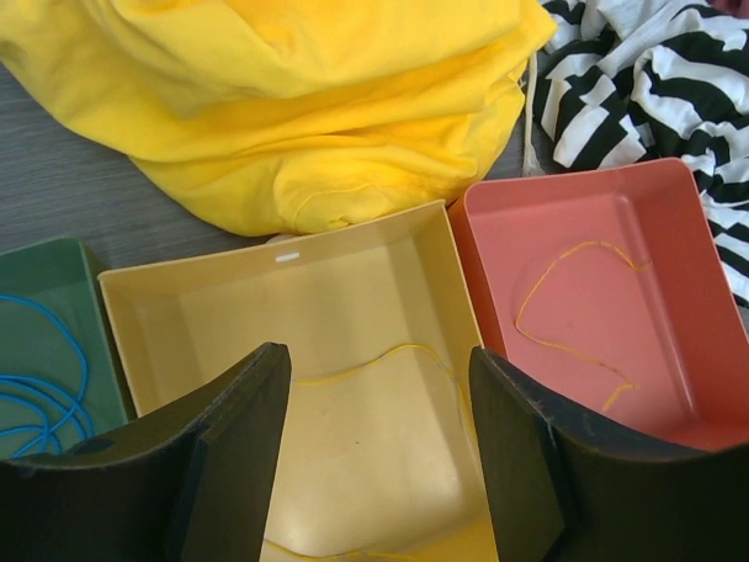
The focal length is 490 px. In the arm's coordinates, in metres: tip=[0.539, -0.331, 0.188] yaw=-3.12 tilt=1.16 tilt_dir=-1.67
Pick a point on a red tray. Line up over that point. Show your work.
Red tray: at (684, 211)
Going straight down, the gripper lands at: (314, 393)
Error right in the picture: about 0.256 m
Error up in the picture: about 0.128 m
Picture right, in the arm's axes = (cos(yaw), sin(yaw)) = (cos(-3.12), sin(-3.12)) = (-1.000, -0.022)
Picture up, in the arm's axes = (-sin(yaw), cos(yaw)) = (0.022, -1.000)
Move = error right * picture right + error up * picture up = 0.256 * (-1.000, -0.022) + 0.128 * (0.022, -1.000) = (-0.253, -0.134) m
Goal = tip + move = (0.539, -0.331) + (-0.253, -0.134) = (0.286, -0.465) m
Length of the move = sqrt((-0.253)^2 + (-0.134)^2) = 0.286 m
Lined up already (within 0.02 m)? 0.286 >= 0.02, so no
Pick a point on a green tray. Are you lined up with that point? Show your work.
Green tray: at (56, 253)
Going straight down, the gripper lands at: (314, 393)
Error right in the picture: about -0.133 m
Error up in the picture: about 0.061 m
Picture right, in the arm's axes = (cos(yaw), sin(yaw)) = (cos(-3.12), sin(-3.12)) = (-1.000, -0.022)
Picture up, in the arm's axes = (-sin(yaw), cos(yaw)) = (0.022, -1.000)
Move = error right * picture right + error up * picture up = -0.133 * (-1.000, -0.022) + 0.061 * (0.022, -1.000) = (0.134, -0.058) m
Goal = tip + move = (0.539, -0.331) + (0.134, -0.058) = (0.673, -0.389) m
Length of the move = sqrt(0.134^2 + (-0.058)^2) = 0.146 m
Lined up (within 0.02 m)? 0.146 >= 0.02, so no
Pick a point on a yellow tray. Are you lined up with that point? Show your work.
Yellow tray: at (290, 274)
Going straight down, the gripper lands at: (314, 393)
Error right in the picture: about -0.017 m
Error up in the picture: about 0.074 m
Picture right, in the arm's axes = (cos(yaw), sin(yaw)) = (cos(-3.12), sin(-3.12)) = (-1.000, -0.022)
Picture up, in the arm's axes = (-sin(yaw), cos(yaw)) = (0.022, -1.000)
Move = error right * picture right + error up * picture up = -0.017 * (-1.000, -0.022) + 0.074 * (0.022, -1.000) = (0.019, -0.074) m
Goal = tip + move = (0.539, -0.331) + (0.019, -0.074) = (0.558, -0.405) m
Length of the move = sqrt(0.019^2 + (-0.074)^2) = 0.076 m
Lined up (within 0.02 m)? 0.076 >= 0.02, so no
